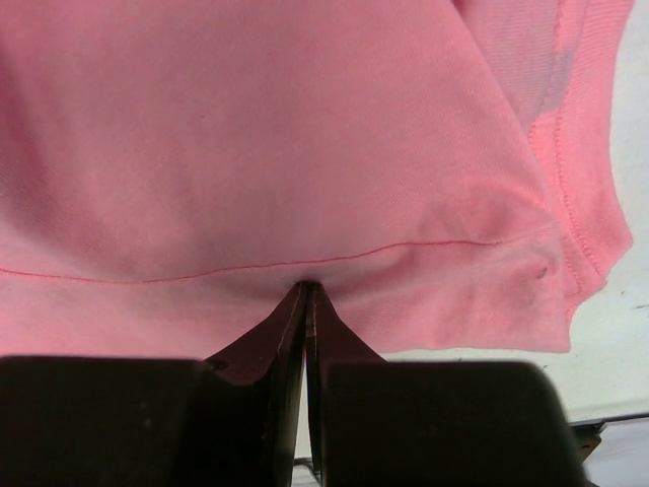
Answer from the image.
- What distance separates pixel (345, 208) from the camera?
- 12.3 centimetres.
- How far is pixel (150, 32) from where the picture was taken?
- 8.8 centimetres.
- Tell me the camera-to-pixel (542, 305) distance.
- 15.2 centimetres.
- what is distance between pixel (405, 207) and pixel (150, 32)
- 8.2 centimetres.
